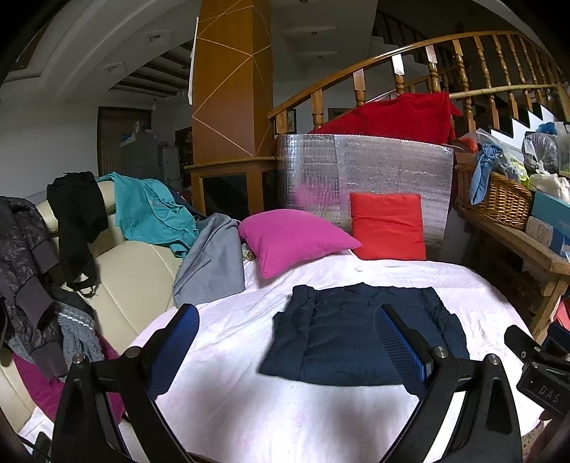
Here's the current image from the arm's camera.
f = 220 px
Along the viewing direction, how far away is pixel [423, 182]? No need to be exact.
39 in
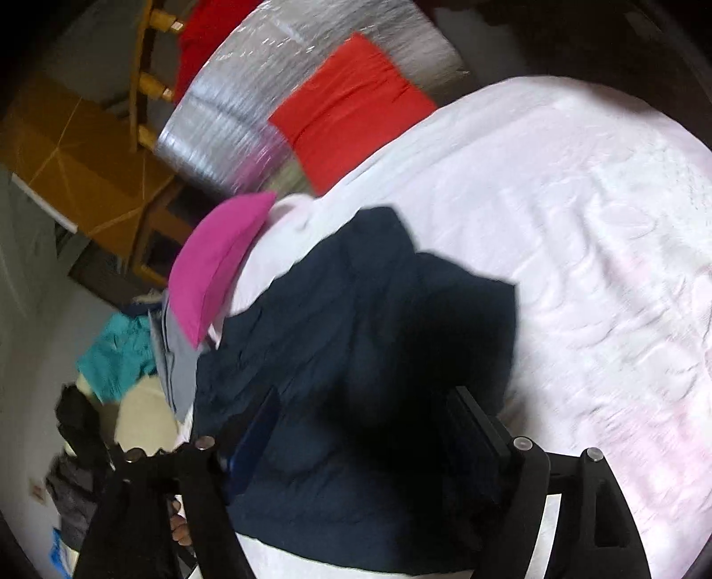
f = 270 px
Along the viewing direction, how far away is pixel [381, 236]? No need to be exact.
9 in
